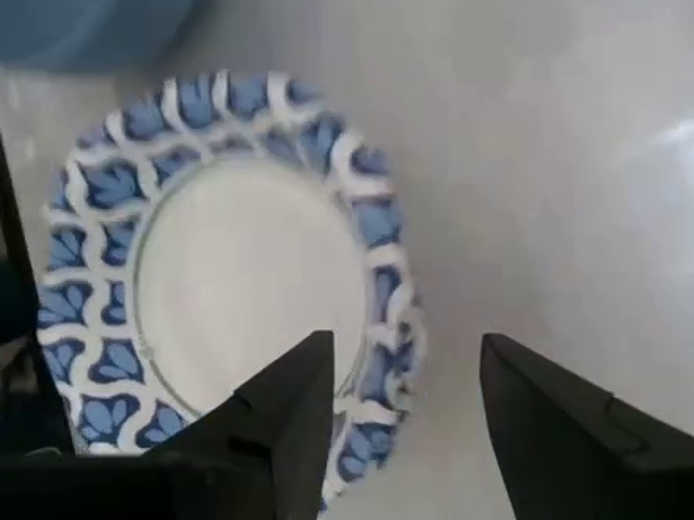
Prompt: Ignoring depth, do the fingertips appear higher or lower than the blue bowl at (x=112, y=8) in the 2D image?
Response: lower

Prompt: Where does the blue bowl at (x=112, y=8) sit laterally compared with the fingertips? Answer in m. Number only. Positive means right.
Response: -0.121

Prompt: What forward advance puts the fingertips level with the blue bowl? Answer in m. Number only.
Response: 0.161

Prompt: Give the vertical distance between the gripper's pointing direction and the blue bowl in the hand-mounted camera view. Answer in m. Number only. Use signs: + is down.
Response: -0.086

